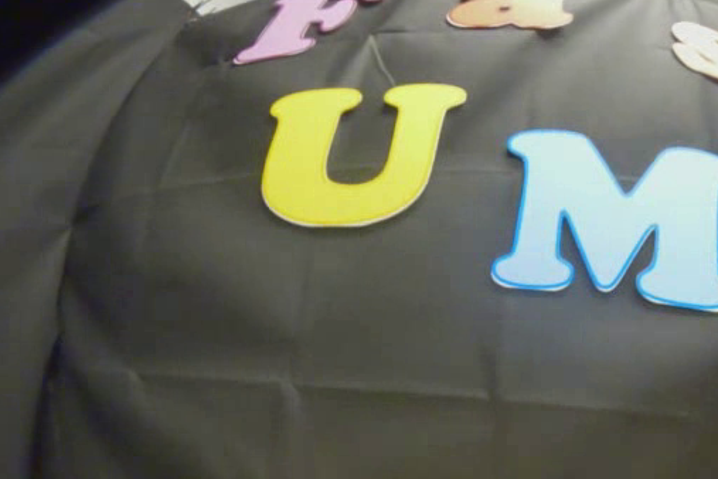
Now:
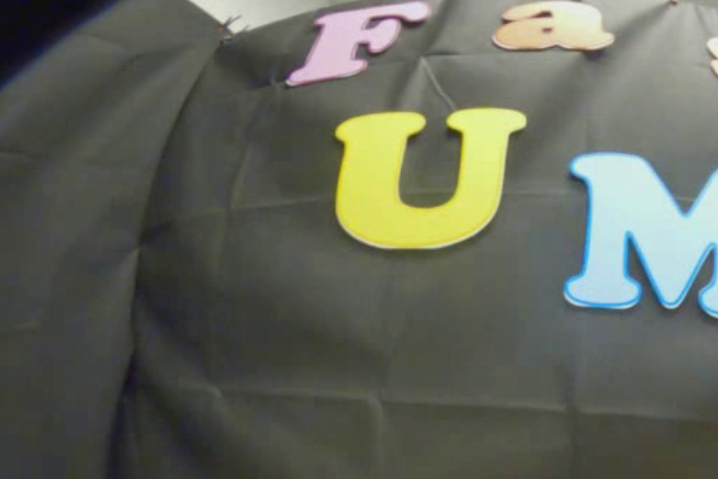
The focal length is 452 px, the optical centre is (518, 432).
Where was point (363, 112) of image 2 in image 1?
[301, 89]
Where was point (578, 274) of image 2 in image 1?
[507, 253]
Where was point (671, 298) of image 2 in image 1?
[606, 280]
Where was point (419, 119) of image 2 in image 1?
[357, 95]
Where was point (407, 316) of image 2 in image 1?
[324, 297]
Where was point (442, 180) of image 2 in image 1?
[372, 156]
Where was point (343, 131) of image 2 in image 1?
[278, 107]
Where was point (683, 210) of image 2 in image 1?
[624, 190]
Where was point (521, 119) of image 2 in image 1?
[461, 95]
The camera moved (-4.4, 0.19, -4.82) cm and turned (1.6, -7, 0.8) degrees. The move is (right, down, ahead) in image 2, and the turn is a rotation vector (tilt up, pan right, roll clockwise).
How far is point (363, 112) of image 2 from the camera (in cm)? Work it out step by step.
Same point in image 1: (301, 89)
Lens distortion: too large to triangulate
Depth ≈ 68.1 cm
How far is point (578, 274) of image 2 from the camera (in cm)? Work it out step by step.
Same point in image 1: (507, 253)
Lens distortion: too large to triangulate
Depth ≈ 75.0 cm
